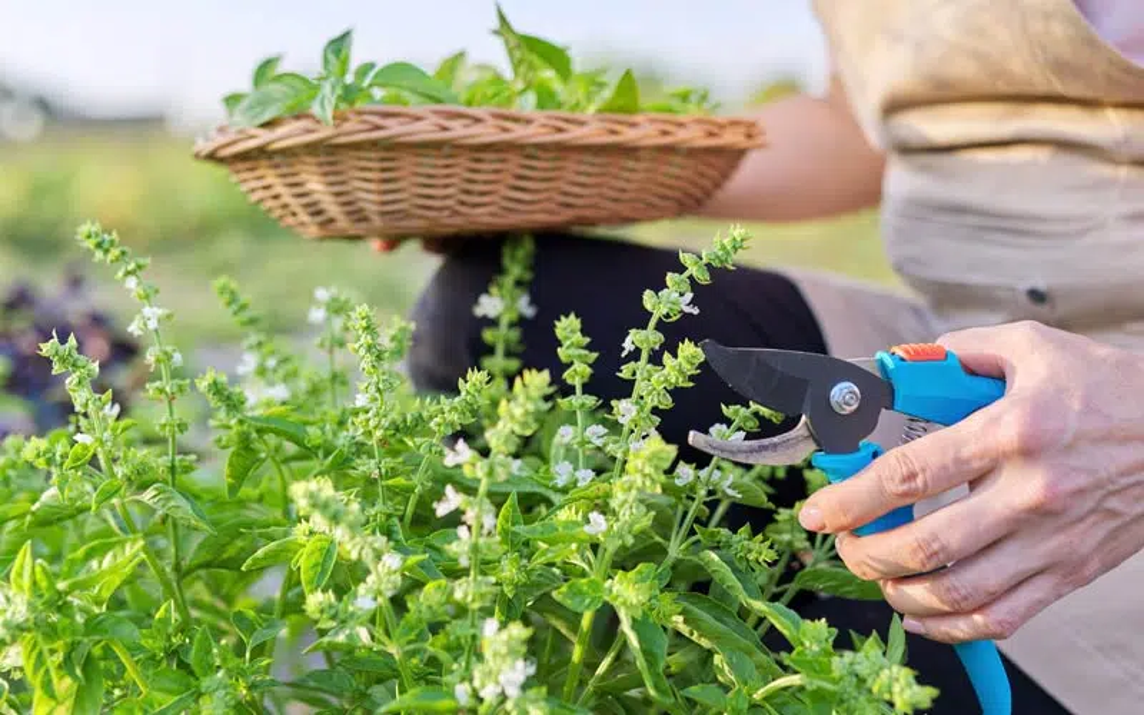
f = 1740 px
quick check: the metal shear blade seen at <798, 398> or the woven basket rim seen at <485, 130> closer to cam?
The metal shear blade

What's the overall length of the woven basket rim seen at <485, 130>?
29.7 cm

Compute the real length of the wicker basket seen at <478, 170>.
30.8 cm

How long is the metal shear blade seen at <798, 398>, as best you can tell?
8.7 cm

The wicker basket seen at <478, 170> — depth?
94.1 cm

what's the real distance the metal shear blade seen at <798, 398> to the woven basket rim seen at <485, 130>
25.7 cm

